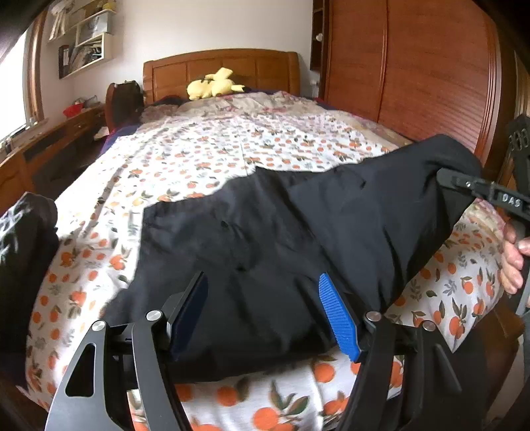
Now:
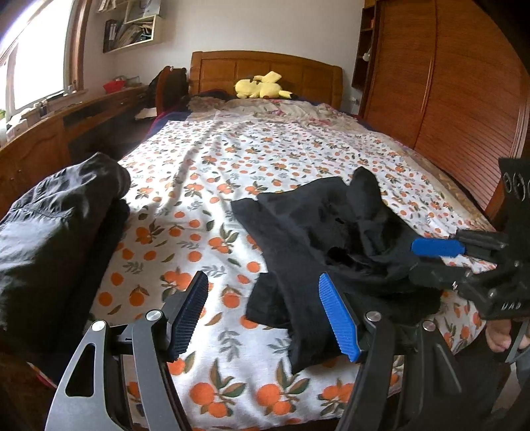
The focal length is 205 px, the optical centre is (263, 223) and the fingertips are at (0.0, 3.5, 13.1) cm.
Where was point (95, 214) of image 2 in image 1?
[23, 247]
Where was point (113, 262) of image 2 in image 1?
[43, 285]
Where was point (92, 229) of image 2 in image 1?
[21, 261]
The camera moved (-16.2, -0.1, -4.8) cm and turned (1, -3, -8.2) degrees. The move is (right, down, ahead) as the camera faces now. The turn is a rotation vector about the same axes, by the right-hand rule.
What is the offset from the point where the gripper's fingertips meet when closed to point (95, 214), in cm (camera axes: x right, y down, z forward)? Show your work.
Match in image 1: (23, 247)
Lens distortion: too large to triangulate
Depth by eye ≈ 22.3 cm
Right of the camera ≈ -24.6 cm
Down from the camera ≈ -1.3 cm
From the fingertips = (right, down, depth) - fingertips = (-24.6, -1.3, 22.3) - (0.0, 3.5, 13.1) = (-24.6, -4.8, 9.2) cm
Between the fingers? no
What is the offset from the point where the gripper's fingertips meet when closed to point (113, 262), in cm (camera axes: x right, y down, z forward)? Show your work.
Match in image 1: (43, 285)
Lens distortion: too large to triangulate
Depth by eye ≈ 24.6 cm
Right of the camera ≈ -22.9 cm
Down from the camera ≈ 5.9 cm
From the fingertips = (right, down, depth) - fingertips = (-22.9, 5.9, 24.6) - (0.0, 3.5, 13.1) = (-22.9, 2.4, 11.5) cm
Between the fingers? no
